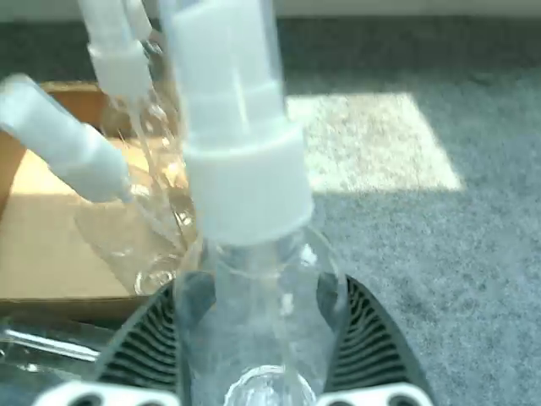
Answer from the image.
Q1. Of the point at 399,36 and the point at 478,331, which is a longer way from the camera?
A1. Farther: the point at 399,36

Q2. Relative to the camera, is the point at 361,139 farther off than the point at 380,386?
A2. Yes

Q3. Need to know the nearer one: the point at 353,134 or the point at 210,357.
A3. Going with the point at 210,357.

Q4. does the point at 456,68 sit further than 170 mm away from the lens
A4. Yes

